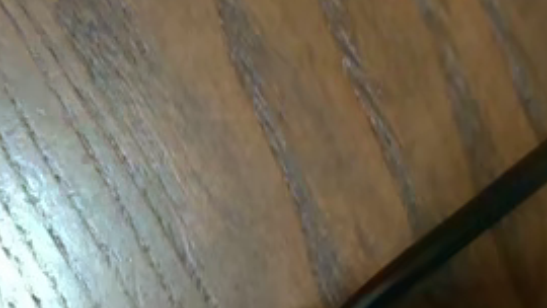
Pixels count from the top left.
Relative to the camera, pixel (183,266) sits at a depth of 4.0 inches.
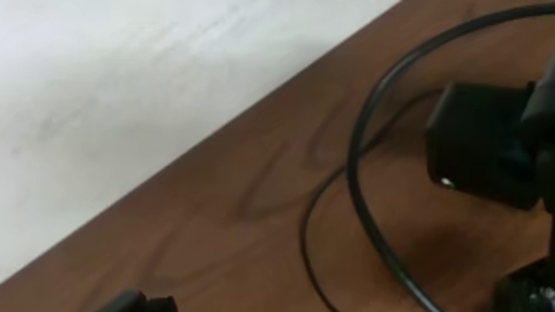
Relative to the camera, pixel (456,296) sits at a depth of 20.8 inches.
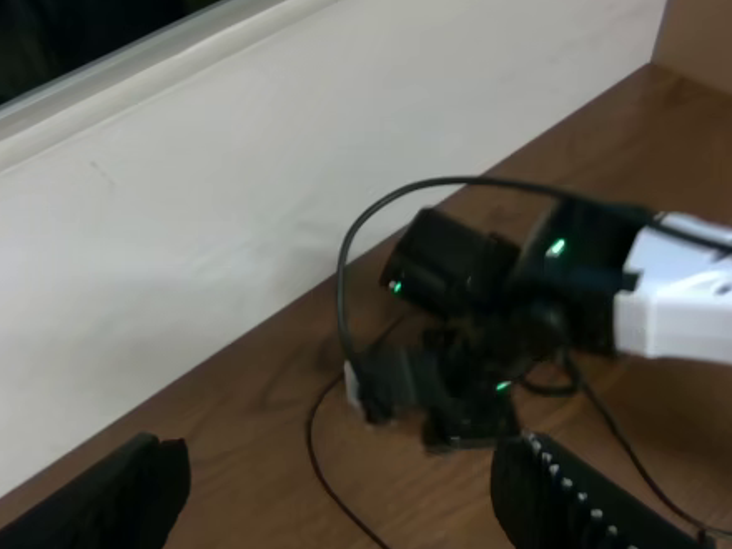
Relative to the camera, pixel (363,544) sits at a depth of 21.4 inches.
